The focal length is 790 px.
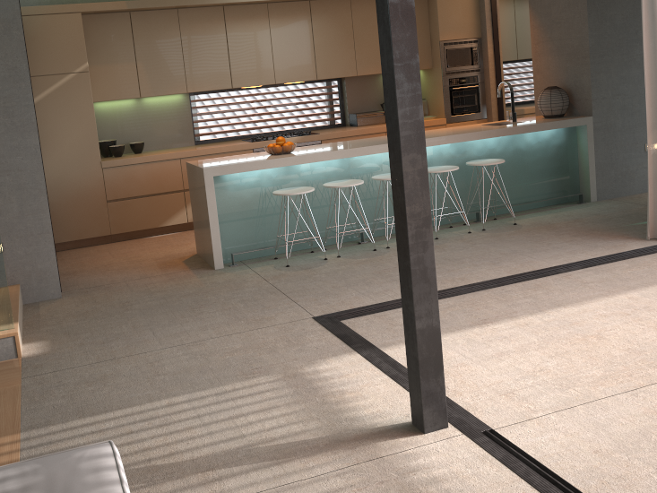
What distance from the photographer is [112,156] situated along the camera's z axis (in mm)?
8950

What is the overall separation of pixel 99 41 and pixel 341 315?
4805 mm

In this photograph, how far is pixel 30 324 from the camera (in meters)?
5.89

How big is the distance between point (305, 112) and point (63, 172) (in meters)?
3.12

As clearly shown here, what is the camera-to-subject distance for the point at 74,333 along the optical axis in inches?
219

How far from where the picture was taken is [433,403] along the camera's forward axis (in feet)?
11.7

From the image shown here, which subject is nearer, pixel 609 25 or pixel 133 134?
pixel 609 25

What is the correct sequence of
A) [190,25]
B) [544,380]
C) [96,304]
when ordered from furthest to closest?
[190,25] → [96,304] → [544,380]

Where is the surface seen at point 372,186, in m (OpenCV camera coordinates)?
(0.42, -0.57, 7.58)

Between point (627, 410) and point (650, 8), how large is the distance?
149 inches

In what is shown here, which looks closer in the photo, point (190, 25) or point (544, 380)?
point (544, 380)

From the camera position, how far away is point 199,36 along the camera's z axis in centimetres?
880

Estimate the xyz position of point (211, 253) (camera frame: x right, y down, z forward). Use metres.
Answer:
(-1.03, 0.05, 7.01)

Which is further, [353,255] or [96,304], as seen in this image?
[353,255]

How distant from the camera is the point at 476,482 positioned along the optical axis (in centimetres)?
316

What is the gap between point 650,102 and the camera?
6305mm

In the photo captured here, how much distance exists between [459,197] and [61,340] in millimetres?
3764

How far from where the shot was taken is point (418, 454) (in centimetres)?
342

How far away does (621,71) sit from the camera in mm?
8185

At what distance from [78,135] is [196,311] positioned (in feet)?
11.3

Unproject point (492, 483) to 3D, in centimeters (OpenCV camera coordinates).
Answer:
(63, 91, 314)

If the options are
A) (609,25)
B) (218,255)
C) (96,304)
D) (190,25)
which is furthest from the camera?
(190,25)

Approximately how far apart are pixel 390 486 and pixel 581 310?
236 centimetres
